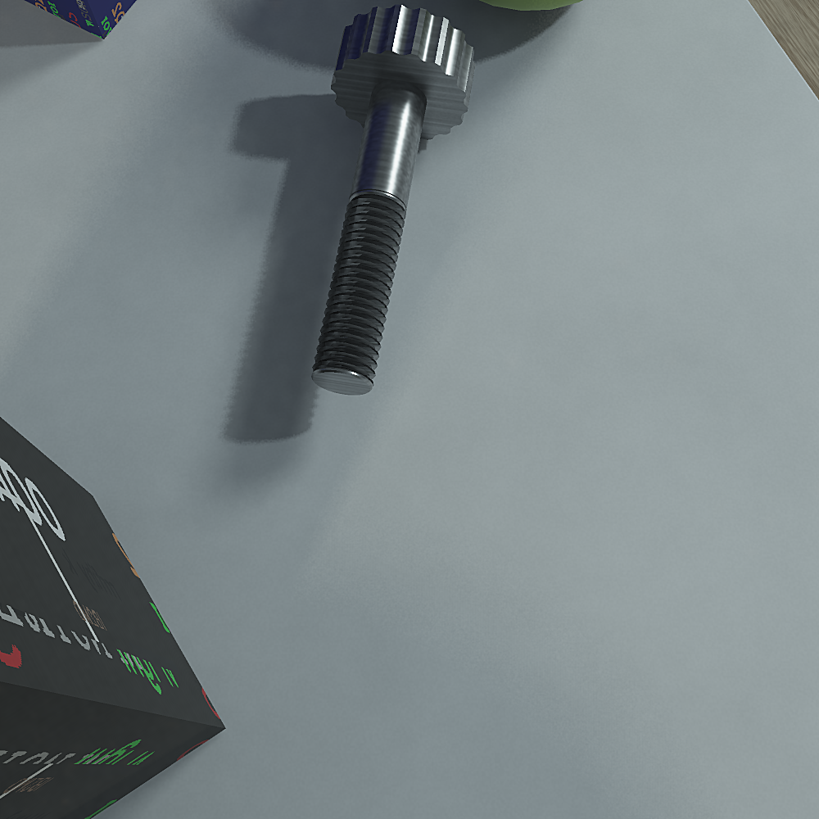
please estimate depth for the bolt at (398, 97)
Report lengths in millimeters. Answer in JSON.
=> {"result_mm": 264}
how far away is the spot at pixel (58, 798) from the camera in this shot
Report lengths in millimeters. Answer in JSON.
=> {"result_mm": 183}
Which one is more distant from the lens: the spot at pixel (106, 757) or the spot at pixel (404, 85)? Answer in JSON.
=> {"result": "spot at pixel (404, 85)"}
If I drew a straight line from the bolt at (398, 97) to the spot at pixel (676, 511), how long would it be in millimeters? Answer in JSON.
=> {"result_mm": 131}
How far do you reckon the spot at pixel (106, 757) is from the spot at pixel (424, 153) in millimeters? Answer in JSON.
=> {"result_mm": 187}
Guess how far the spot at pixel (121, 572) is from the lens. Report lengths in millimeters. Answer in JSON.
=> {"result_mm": 225}
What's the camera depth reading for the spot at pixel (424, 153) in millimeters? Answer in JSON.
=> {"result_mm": 290}
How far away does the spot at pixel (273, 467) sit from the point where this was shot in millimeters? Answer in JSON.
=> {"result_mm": 257}
